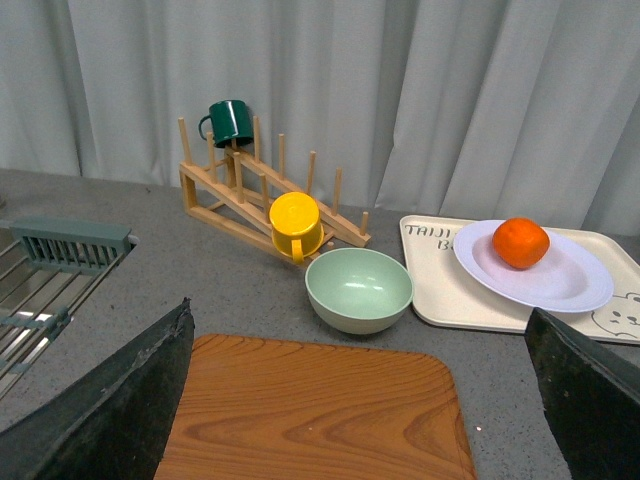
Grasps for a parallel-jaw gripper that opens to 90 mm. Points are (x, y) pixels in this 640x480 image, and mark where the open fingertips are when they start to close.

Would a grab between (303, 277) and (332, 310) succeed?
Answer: No

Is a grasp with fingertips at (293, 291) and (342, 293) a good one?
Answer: Yes

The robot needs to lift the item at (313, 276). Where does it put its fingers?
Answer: [[288, 289], [347, 296]]

